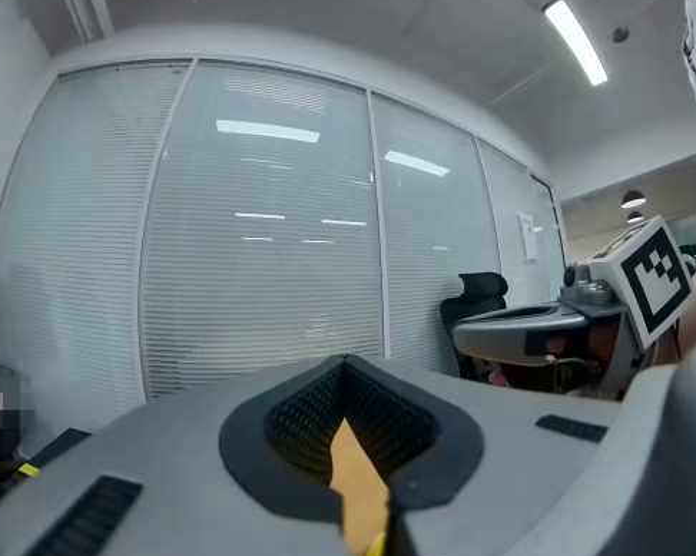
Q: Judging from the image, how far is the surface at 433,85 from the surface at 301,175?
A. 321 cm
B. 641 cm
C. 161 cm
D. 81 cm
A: C
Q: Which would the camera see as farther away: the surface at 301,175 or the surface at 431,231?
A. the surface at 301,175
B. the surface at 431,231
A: B
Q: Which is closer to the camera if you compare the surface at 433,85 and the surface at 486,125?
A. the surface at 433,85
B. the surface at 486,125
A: A
